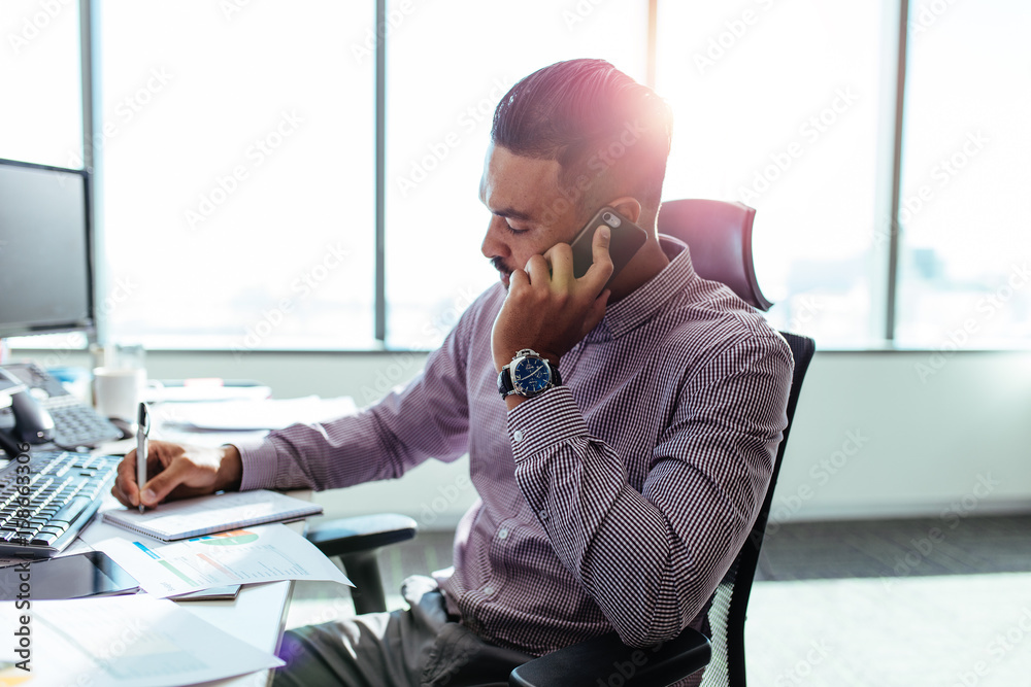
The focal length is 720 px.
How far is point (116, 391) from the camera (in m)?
1.57
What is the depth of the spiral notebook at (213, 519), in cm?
94.6
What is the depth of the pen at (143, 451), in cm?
94.6
